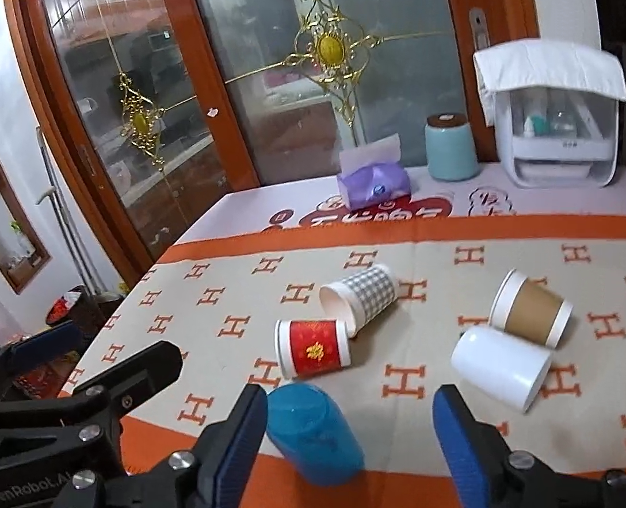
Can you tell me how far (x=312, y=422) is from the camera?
243mm

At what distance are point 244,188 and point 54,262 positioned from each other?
1.19 meters

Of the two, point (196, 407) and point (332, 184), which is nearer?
point (196, 407)

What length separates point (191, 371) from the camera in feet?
1.56

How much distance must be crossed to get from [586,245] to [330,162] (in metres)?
0.69

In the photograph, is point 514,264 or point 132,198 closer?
point 514,264

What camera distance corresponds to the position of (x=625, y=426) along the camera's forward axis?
0.21m

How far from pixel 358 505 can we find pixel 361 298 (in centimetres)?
23.5

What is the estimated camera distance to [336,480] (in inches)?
10.92

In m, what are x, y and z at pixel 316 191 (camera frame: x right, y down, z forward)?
(0.008, -0.157, 0.877)

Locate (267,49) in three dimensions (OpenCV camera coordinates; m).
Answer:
(-0.130, -0.537, 0.805)

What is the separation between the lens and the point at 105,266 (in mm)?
1487

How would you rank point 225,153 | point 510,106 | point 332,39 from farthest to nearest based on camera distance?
point 225,153, point 332,39, point 510,106

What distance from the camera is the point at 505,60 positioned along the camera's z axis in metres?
0.50

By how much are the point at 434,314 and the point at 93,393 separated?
40.7 centimetres

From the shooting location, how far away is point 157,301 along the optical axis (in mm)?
671

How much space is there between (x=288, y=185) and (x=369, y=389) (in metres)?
0.71

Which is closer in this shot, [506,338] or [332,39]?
[506,338]

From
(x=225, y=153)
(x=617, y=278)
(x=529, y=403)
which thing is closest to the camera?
(x=529, y=403)

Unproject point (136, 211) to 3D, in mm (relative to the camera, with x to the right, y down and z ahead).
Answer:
(-830, -218, 1504)

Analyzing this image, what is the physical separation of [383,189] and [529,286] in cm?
41.6

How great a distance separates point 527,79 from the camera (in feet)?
1.59

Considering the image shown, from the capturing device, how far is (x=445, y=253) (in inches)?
20.73
